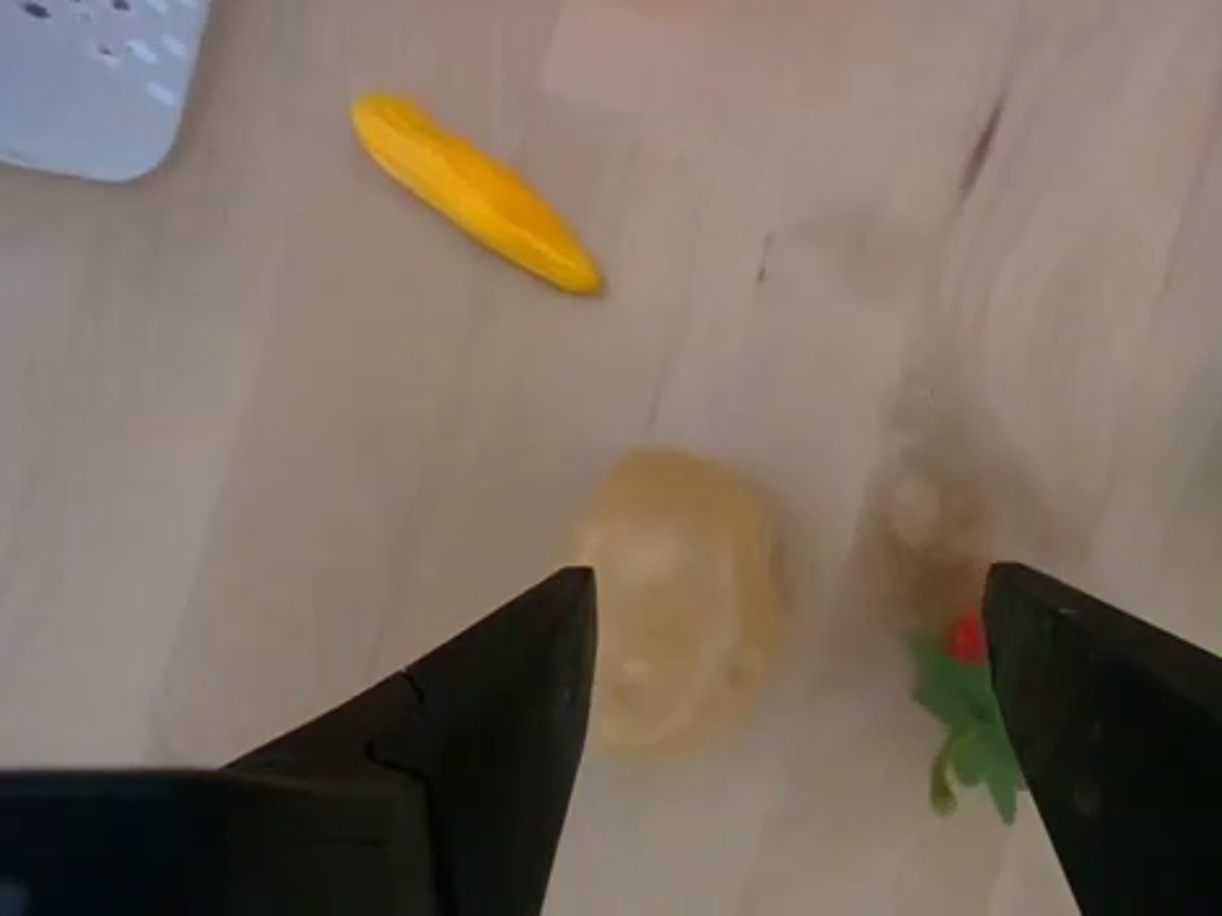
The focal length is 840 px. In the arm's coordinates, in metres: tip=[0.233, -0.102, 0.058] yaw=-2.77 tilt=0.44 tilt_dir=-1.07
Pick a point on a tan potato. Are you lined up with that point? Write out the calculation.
Tan potato: at (675, 522)
Where the gripper would land: (765, 582)
Error right in the picture ≈ -0.016 m
Error up in the picture ≈ 0.012 m
Picture right, in the arm's axes = (cos(yaw), sin(yaw)) = (cos(-2.77), sin(-2.77)) = (-0.932, -0.363)
Picture up, in the arm's axes = (-sin(yaw), cos(yaw)) = (0.363, -0.932)
Move = error right × picture right + error up × picture up = -0.016 × (-0.932, -0.363) + 0.012 × (0.363, -0.932) = (0.019, -0.005) m
Target = tip + move = (0.233, -0.102) + (0.019, -0.005) = (0.252, -0.107) m
Length of the move = √(0.019² + (-0.005)²) = 0.01965 m
Lined up (within 0.02 m)? 0.01965 < 0.02, so yes
